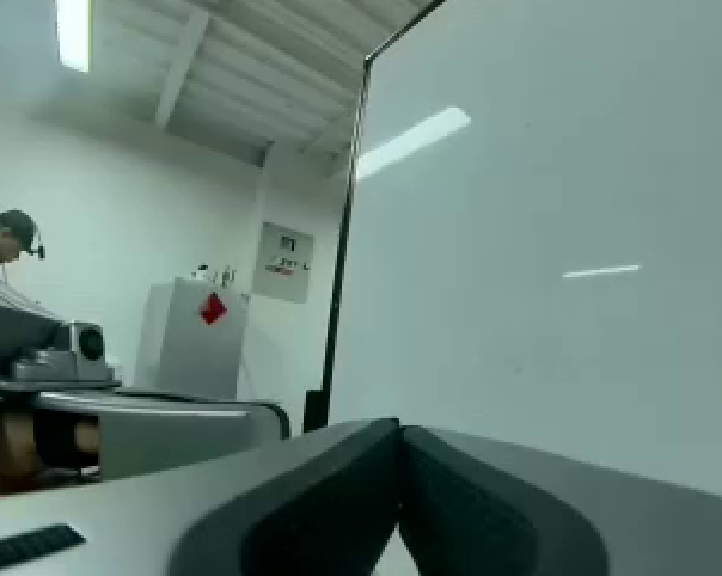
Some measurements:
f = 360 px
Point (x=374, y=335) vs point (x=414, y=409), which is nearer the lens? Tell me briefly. point (x=414, y=409)
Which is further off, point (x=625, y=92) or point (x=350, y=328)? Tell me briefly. Point (x=350, y=328) sits farther back.
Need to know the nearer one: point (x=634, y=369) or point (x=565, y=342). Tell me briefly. The closer one is point (x=634, y=369).
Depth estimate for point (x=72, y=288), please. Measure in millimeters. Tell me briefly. It's roughly 2024 mm from the lens.
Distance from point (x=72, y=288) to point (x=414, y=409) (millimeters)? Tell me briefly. Approximately 2533 mm.
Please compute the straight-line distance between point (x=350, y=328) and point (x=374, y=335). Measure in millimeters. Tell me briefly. About 48 mm.
